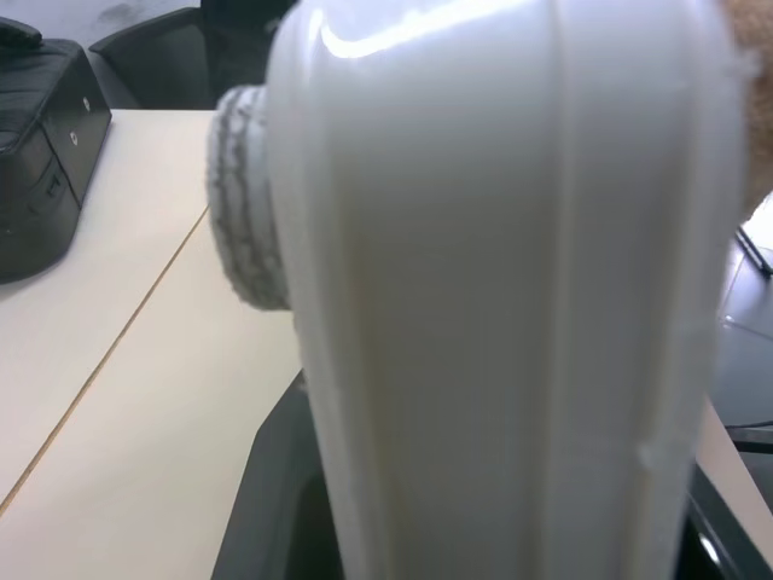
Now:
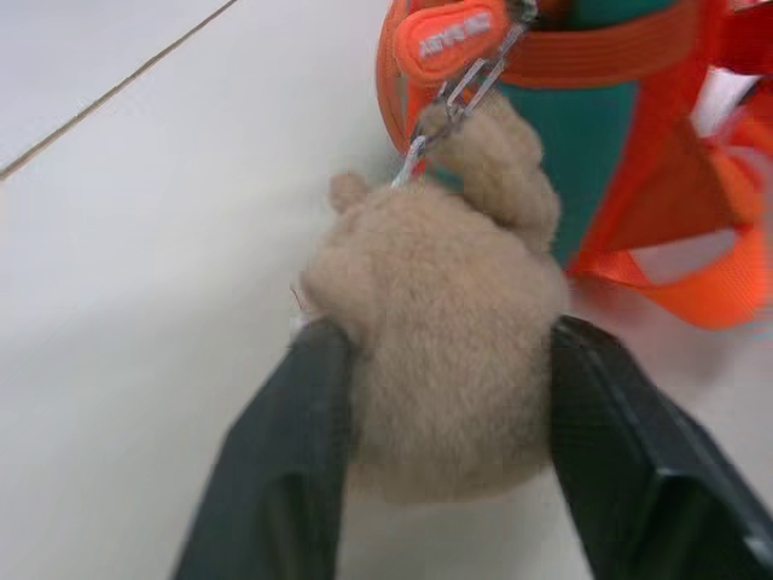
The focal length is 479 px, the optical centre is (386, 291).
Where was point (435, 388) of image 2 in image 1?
out of view
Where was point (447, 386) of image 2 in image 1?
out of view
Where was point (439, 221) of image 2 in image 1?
out of view
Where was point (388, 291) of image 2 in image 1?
out of view
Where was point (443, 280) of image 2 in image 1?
out of view
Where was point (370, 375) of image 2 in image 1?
out of view
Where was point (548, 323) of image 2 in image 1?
out of view
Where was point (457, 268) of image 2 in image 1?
out of view
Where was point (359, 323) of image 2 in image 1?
out of view
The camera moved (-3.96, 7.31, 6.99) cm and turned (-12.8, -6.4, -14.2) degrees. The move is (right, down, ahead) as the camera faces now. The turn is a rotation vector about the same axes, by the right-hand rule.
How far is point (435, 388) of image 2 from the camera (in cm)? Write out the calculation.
In image 1: out of view, so can't triangulate
Depth ≈ 8.2 cm
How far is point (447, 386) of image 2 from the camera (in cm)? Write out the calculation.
In image 1: out of view, so can't triangulate
Depth ≈ 8.2 cm
